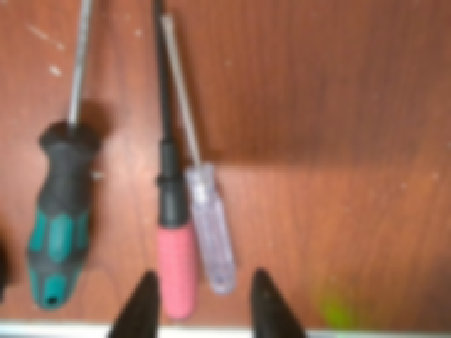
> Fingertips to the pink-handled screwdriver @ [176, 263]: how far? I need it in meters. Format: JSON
{"result_m": 0.056}
